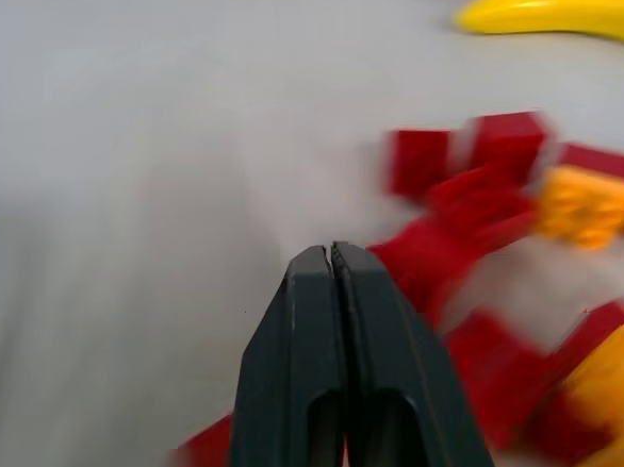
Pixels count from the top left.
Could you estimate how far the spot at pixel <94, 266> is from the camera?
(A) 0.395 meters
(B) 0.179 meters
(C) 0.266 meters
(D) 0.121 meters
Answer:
(B) 0.179 meters
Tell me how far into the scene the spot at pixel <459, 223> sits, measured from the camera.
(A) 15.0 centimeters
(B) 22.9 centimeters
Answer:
(A) 15.0 centimeters
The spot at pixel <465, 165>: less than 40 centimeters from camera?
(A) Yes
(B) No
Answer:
(A) Yes
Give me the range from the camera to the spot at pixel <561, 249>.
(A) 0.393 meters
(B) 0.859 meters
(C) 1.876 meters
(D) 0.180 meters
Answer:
(D) 0.180 meters
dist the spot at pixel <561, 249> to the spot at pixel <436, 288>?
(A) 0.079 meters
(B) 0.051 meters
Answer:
(A) 0.079 meters
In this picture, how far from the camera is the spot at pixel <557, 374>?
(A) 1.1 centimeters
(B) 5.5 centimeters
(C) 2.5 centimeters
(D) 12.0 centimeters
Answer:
(D) 12.0 centimeters
